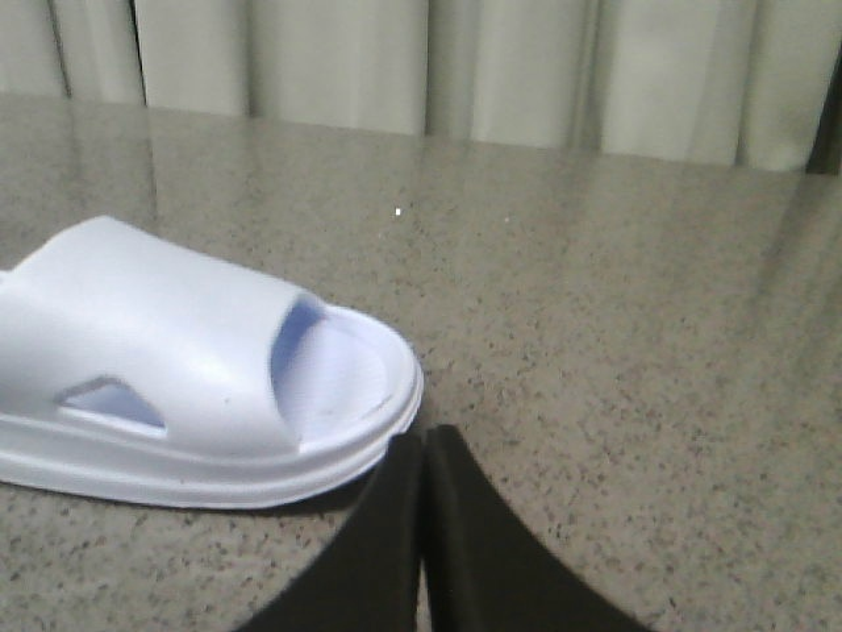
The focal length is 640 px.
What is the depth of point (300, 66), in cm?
60.3
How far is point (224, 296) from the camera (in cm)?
21.4
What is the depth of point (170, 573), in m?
0.18
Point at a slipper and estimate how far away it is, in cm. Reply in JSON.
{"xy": [174, 375], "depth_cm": 18.6}
